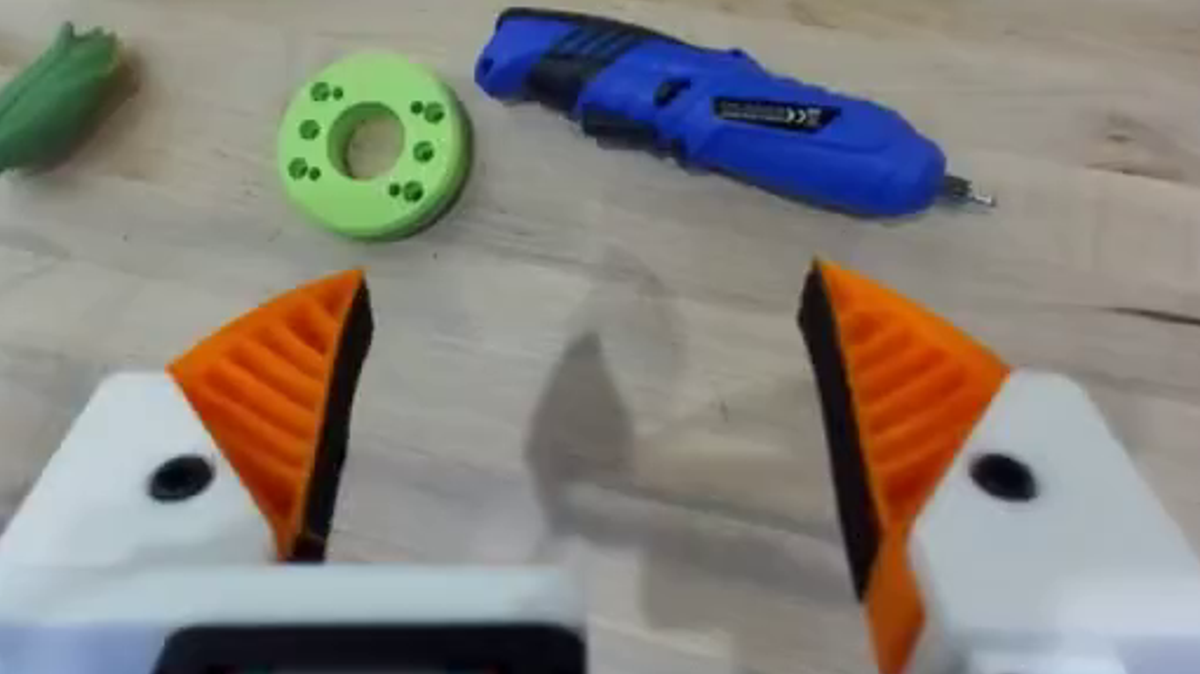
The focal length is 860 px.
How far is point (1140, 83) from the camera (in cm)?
37.7
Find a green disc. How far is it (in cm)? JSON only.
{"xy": [374, 83], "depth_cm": 40.4}
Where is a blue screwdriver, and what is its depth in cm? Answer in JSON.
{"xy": [677, 97], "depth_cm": 36.2}
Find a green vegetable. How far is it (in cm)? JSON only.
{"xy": [38, 116], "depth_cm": 41.6}
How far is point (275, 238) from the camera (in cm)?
41.9
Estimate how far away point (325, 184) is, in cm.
39.8
